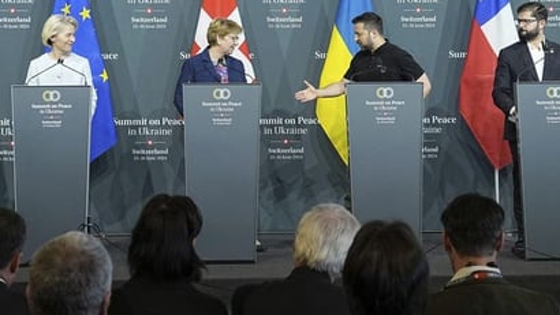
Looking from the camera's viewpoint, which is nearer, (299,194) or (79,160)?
(79,160)

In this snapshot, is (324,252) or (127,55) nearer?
(324,252)

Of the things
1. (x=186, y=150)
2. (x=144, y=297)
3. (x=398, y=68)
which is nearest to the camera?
(x=144, y=297)

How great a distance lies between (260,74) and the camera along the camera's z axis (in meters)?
7.91

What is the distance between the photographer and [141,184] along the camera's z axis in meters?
7.89

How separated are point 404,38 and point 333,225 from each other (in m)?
4.81

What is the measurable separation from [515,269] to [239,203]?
5.26 ft

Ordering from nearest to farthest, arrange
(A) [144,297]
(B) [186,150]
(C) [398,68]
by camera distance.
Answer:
(A) [144,297]
(B) [186,150]
(C) [398,68]

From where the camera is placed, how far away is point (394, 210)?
598 centimetres

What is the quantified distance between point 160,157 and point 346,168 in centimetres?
142

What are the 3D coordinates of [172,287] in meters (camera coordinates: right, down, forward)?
(-0.33, 0.40, 3.19)

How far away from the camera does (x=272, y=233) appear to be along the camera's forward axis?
7.82 meters

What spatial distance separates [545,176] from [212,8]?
3.01 metres

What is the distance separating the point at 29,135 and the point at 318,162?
2.57m

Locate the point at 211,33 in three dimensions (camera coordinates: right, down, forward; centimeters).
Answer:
(-46, -83, 687)

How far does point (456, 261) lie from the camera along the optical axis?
3.21m

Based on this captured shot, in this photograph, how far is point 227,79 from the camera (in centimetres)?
695

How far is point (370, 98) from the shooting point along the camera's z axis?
5.93 meters

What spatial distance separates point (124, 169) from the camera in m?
7.87

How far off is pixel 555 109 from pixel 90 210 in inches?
144

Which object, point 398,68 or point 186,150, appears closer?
point 186,150

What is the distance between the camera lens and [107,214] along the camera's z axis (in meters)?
7.88

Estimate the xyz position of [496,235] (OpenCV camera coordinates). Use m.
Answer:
(0.66, 0.24, 3.14)
